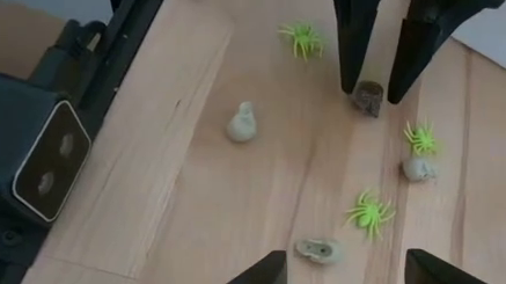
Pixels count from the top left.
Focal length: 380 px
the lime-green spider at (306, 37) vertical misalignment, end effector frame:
3 in up
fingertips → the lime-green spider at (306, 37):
8 in
